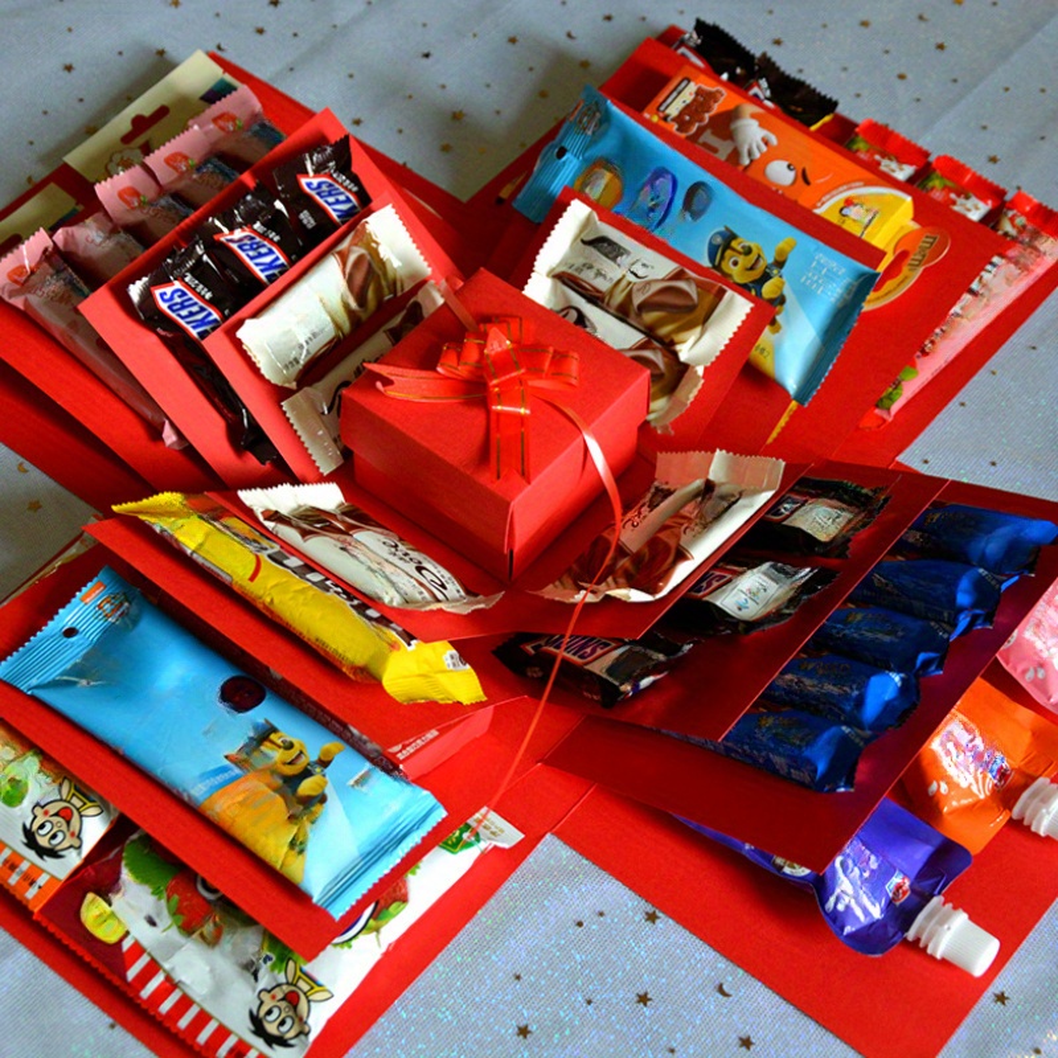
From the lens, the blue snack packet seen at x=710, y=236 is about 757 mm away.
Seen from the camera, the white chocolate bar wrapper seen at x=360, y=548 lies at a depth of 683 mm.
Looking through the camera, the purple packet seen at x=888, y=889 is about 658 mm away.
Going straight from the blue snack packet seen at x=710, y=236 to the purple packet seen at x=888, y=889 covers 268 mm.
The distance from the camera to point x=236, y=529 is 675 mm.
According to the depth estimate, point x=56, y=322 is 733 mm from the camera.
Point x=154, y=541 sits 677 mm from the camera.
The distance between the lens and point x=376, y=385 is 679 mm.
